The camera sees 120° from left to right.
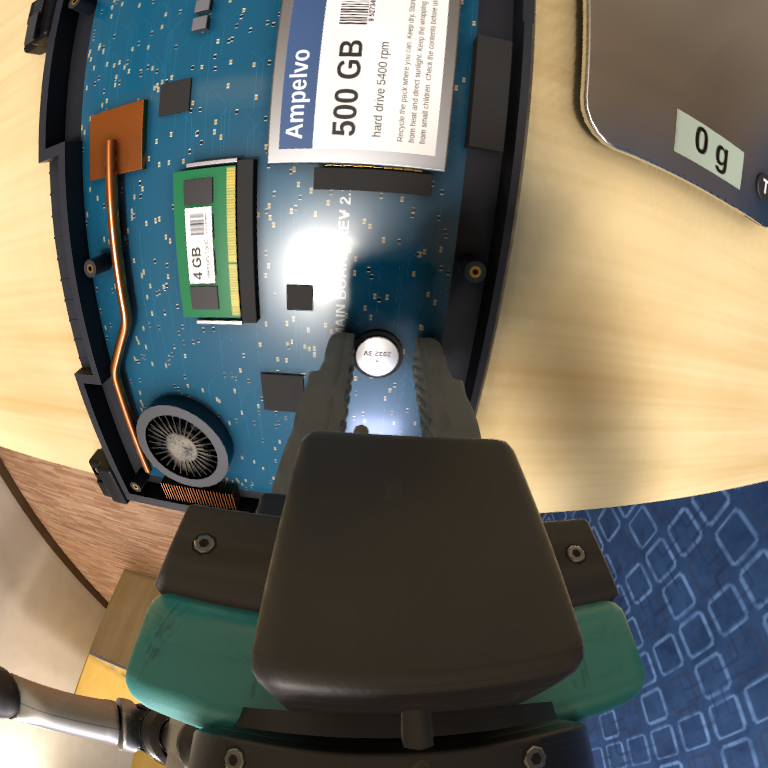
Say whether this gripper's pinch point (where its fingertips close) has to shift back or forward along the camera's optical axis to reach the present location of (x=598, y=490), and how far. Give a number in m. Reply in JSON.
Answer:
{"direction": "forward", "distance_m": 0.082}

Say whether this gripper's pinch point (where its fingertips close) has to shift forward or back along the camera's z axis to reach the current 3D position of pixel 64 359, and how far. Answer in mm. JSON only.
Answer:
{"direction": "forward", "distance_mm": 19}

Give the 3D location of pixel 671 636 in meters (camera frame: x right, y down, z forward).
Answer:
(0.792, 0.695, 0.612)

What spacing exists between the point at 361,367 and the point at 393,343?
1.9cm

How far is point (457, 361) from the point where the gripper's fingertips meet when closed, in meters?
0.036

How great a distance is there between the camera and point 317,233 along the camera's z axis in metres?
0.142

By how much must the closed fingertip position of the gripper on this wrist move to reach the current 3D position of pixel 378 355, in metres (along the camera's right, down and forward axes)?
(-0.003, 0.002, -0.002)

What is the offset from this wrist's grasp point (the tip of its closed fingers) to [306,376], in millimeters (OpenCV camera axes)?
(-38, 11, 9)

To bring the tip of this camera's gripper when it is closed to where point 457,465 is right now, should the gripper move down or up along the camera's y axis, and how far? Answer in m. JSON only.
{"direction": "down", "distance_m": 0.025}

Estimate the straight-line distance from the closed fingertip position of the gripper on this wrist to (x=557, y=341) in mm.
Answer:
97

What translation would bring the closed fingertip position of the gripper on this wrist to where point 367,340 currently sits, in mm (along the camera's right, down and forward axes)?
(-8, -4, -6)

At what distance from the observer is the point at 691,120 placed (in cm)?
10.1

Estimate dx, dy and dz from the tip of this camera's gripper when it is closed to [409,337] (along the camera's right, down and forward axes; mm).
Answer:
(11, -6, -2)

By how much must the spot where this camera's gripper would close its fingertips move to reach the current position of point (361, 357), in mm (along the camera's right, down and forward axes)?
(-10, 3, -2)

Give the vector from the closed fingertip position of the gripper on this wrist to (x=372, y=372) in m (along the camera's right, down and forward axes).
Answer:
(-0.006, 0.010, 0.002)

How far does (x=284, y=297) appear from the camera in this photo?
0.156 m

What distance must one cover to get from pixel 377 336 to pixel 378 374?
19 millimetres

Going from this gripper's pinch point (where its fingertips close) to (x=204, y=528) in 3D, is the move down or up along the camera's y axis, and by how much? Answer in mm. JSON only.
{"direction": "down", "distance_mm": 41}

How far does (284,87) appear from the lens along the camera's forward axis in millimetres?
103

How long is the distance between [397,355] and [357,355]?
0.018m
